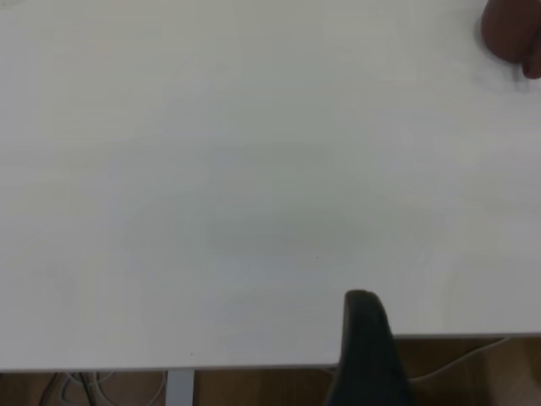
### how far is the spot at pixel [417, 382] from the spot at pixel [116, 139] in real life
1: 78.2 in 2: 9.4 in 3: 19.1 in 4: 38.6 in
4

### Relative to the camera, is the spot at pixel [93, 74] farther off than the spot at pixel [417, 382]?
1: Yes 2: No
2

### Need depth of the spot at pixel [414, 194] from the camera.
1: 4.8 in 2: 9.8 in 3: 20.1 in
3

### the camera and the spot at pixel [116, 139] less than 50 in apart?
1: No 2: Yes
2

